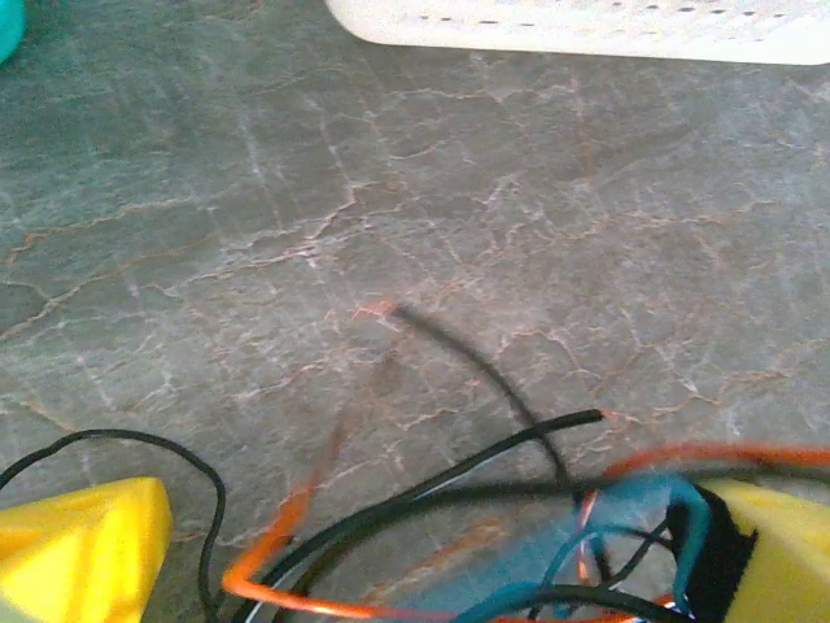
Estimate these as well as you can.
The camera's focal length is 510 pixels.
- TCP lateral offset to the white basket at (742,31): Right by 9.7 centimetres.
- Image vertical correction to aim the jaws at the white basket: Up.
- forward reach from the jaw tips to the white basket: 10.5 centimetres.
